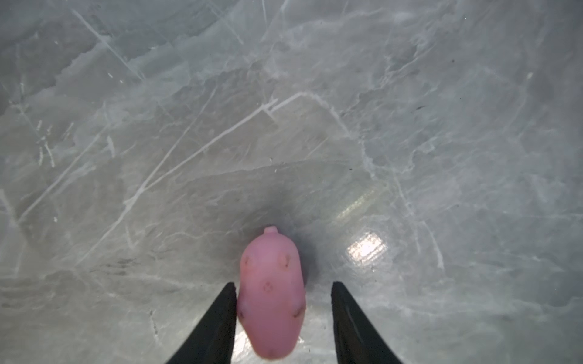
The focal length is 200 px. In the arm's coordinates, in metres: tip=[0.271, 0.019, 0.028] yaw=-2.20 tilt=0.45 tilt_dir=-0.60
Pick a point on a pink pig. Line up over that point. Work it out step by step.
Pink pig: at (272, 291)
Spot straight below the gripper: (286, 294)
Gap right in the picture ≈ -0.006 m
Gap up in the picture ≈ 0.005 m
Picture right, in the arm's axes = (cos(yaw), sin(yaw)) = (cos(-2.20), sin(-2.20)) = (-0.589, -0.808)
Picture up, in the arm's axes = (-sin(yaw), cos(yaw)) = (0.808, -0.589)
Move = gap right · picture right + gap up · picture up = -0.006 · (-0.589, -0.808) + 0.005 · (0.808, -0.589) = (0.008, 0.002) m
Goal = tip + move = (0.271, 0.019) + (0.008, 0.002) = (0.279, 0.021) m
Length of the move = √(0.008² + 0.002²) = 0.008 m
Already lined up (within 0.02 m)? 0.008 < 0.02, so yes
